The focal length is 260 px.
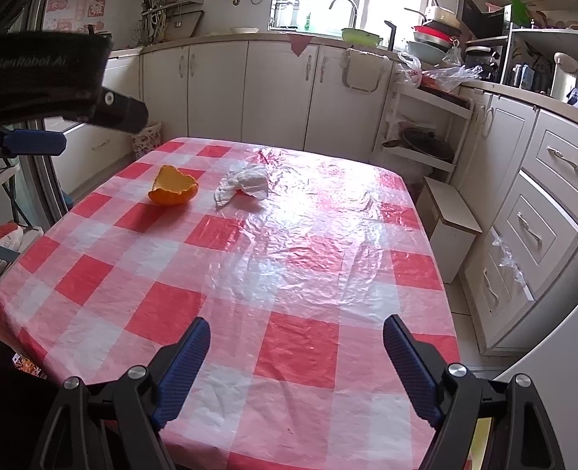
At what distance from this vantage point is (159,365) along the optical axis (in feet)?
0.228

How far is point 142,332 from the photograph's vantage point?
0.161 m

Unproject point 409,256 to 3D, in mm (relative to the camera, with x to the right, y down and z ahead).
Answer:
(137, 23, 266)

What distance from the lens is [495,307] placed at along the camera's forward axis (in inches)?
21.26

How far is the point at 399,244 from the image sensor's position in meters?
0.281

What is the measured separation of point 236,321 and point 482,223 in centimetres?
90.5

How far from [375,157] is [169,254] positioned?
117.8 cm

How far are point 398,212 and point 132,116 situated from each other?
0.341 meters

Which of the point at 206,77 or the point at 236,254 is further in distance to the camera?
the point at 206,77

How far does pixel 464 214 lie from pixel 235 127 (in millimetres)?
1237

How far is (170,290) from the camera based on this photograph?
199 millimetres

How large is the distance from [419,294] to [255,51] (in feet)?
4.482

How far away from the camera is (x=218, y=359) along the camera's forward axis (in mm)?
155

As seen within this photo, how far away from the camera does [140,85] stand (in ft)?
4.051

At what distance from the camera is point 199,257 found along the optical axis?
23.5 centimetres

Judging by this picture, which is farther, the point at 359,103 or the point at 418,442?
the point at 359,103

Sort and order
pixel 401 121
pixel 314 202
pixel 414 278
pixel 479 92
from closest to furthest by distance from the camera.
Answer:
pixel 414 278
pixel 314 202
pixel 479 92
pixel 401 121

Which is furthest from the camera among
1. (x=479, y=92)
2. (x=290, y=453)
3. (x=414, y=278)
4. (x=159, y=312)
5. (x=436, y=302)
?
(x=479, y=92)

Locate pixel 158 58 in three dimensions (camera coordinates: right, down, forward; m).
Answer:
(-0.801, -1.100, 1.127)

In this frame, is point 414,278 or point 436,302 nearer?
point 436,302

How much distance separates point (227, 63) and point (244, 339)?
4.697 feet

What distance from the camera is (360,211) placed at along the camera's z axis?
0.333 m

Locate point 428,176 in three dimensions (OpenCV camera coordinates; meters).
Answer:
(0.671, -0.293, 1.077)
